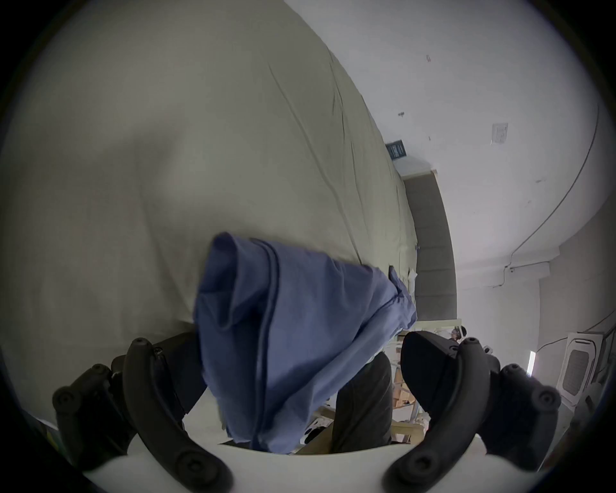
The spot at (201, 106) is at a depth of eight centimetres.
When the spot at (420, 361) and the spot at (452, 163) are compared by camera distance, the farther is the spot at (452, 163).
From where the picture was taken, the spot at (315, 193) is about eighteen centimetres away.
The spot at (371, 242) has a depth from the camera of thirty-three centimetres.
